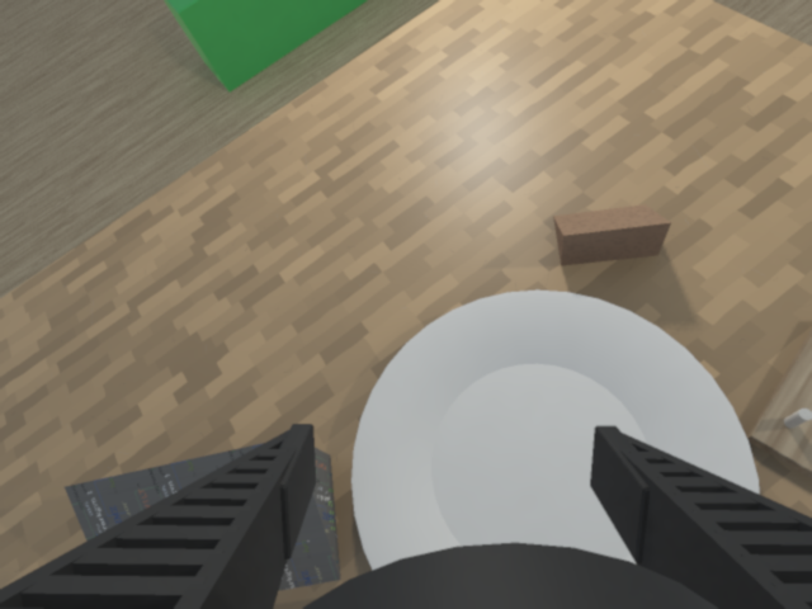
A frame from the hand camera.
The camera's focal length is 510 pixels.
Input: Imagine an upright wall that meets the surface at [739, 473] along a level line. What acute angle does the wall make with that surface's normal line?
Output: 11°
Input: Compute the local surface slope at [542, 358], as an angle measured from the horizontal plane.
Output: 19°
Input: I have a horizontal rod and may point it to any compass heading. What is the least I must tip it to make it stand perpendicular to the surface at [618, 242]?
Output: 0°
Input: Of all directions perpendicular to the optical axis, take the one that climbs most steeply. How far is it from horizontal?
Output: 29°
